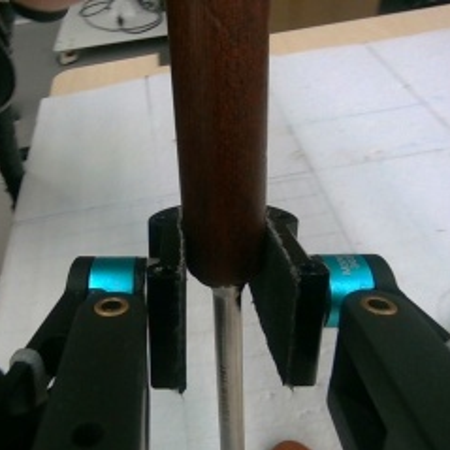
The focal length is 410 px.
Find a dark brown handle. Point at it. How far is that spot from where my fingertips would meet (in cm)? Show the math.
Where the fingertips would meet: at (209, 248), depth ≈ 11.2 cm
Dark brown handle: at (217, 27), depth ≈ 6.9 cm
Forward = object depth − fingertip depth = 6.9 − 11.2 = -4.3 cm
Right of the fingertips ≈ -0.2 cm
Down from the fingertips ≈ -4.0 cm
Distance = √(forward² + right² + down²) = √((-4.3)² + (-0.2)² + (-4.0)²) = 5.9 cm
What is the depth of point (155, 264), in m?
0.079
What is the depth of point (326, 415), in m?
0.208
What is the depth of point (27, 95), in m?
1.779
